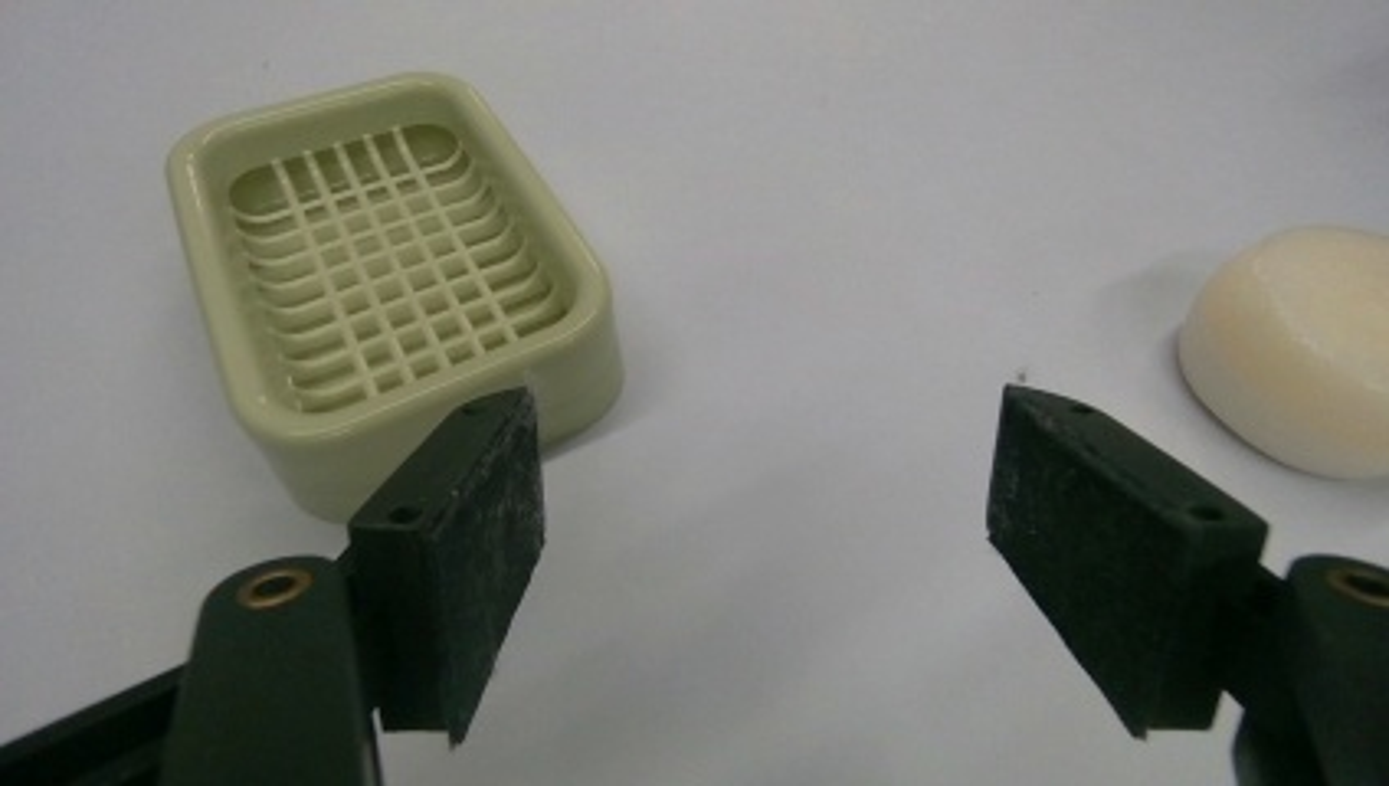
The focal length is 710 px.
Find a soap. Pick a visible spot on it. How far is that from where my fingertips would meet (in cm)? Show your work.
Where the fingertips would meet: pixel (755, 440), depth ≈ 11.4 cm
Soap: pixel (1302, 371), depth ≈ 16.8 cm
Ahead = object depth - fingertip depth = 16.8 - 11.4 = 5.4 cm
Right of the fingertips ≈ 13.5 cm
Down from the fingertips ≈ -1.3 cm
Total distance = sqrt(ahead^2 + right^2 + down^2) = sqrt(5.4^2 + 13.5^2 + (-1.3)^2) = 14.6 cm
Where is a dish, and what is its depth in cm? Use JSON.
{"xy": [394, 280], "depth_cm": 18.6}
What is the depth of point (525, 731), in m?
0.140
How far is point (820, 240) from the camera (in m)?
0.228
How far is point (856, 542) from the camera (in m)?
0.167
